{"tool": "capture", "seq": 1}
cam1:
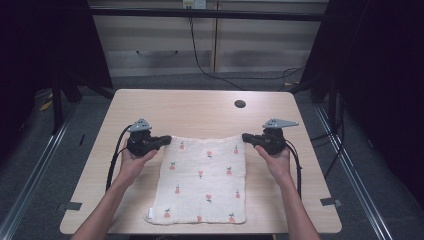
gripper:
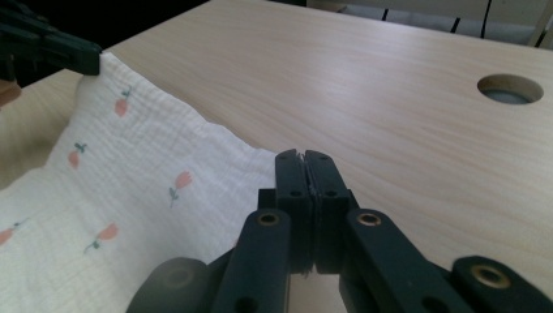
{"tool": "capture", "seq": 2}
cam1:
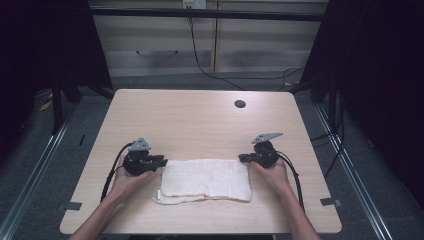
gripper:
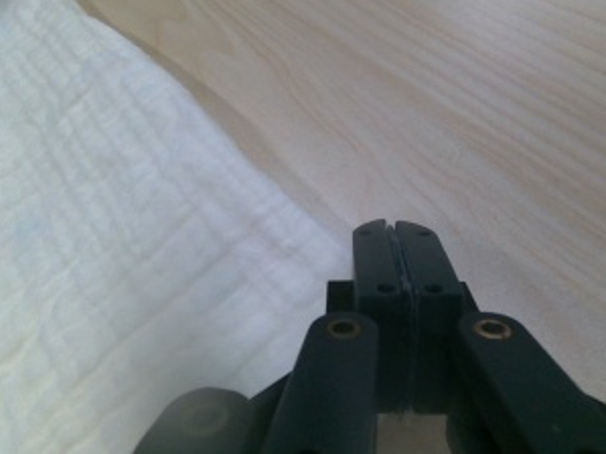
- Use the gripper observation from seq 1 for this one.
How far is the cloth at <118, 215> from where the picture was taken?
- Approximately 22.0 cm
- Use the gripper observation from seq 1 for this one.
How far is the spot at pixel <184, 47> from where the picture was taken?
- Approximately 44.5 cm
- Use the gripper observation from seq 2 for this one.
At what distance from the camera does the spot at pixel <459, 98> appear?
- Approximately 14.2 cm
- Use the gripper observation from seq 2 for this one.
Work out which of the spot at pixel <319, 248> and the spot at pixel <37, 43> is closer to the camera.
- The spot at pixel <319, 248>
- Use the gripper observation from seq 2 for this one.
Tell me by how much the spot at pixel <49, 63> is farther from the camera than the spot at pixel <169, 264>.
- Approximately 7.5 cm
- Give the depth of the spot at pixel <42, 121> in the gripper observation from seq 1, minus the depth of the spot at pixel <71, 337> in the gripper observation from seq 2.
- 22.4 cm
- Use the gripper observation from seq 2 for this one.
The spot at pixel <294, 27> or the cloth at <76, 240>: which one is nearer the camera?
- The cloth at <76, 240>
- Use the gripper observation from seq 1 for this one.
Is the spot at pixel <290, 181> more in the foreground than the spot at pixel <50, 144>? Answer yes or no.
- Yes
